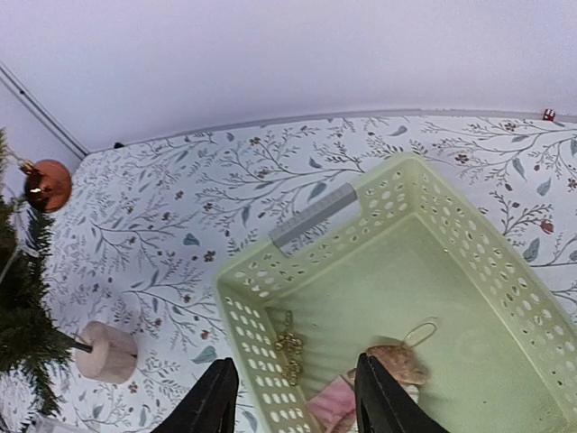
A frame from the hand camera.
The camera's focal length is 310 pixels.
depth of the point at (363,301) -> 27 centimeters or so.
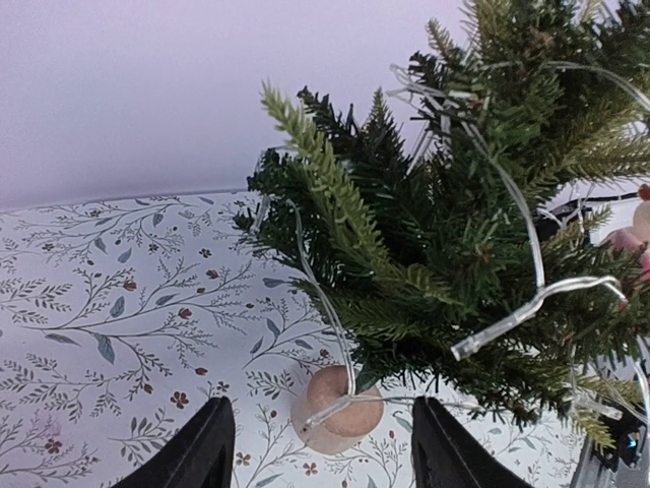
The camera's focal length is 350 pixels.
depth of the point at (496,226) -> 9 centimeters or so.
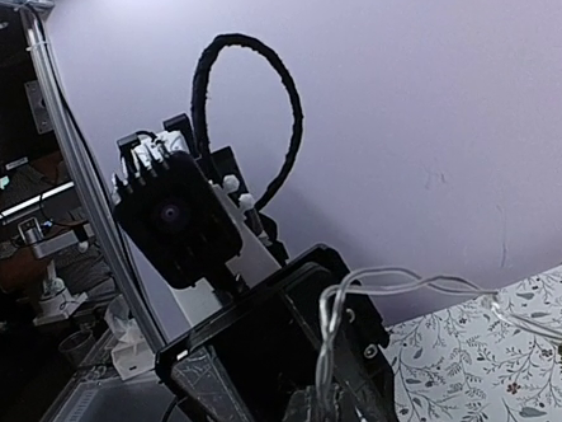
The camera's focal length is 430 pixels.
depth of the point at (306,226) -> 73 centimeters or so.
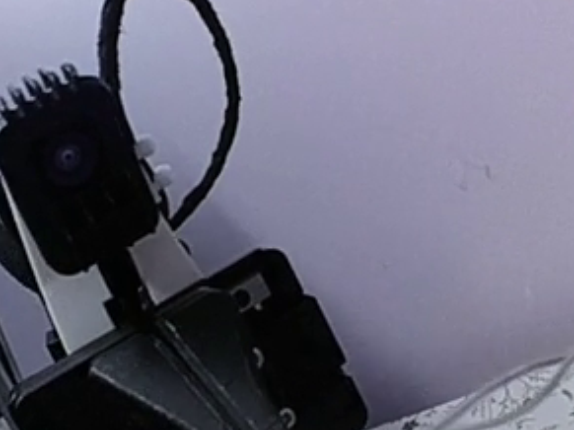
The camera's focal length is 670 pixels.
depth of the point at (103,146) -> 18 centimeters or so.
